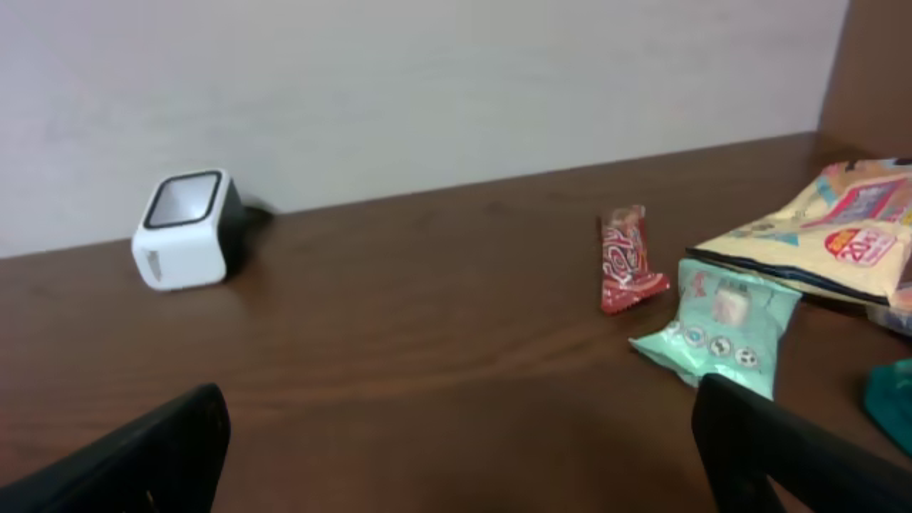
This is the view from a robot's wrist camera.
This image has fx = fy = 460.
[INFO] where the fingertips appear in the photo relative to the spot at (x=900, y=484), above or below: above
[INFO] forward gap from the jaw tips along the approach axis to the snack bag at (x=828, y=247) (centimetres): 23.4
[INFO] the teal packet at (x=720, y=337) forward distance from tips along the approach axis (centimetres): 17.1
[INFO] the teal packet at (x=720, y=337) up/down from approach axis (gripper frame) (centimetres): down 9.6
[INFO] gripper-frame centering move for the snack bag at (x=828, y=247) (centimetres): right 27.1, down 6.1
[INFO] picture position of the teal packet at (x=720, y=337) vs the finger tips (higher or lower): higher
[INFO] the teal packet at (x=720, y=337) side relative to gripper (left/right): right
